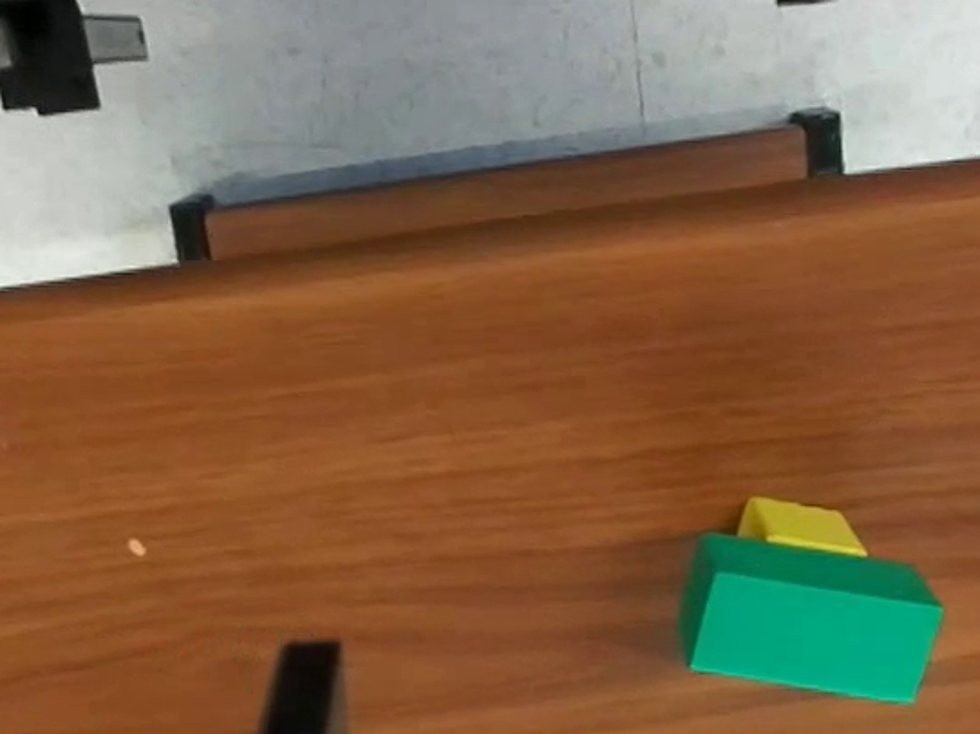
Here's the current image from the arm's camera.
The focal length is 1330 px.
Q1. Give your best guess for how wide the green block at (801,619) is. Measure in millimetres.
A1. Probably around 36 millimetres.

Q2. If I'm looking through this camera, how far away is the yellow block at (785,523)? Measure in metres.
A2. Close to 0.375 metres.

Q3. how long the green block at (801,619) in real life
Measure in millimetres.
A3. I make the green block at (801,619) about 64 millimetres.

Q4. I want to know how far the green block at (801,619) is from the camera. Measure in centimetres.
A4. 34.1 centimetres.

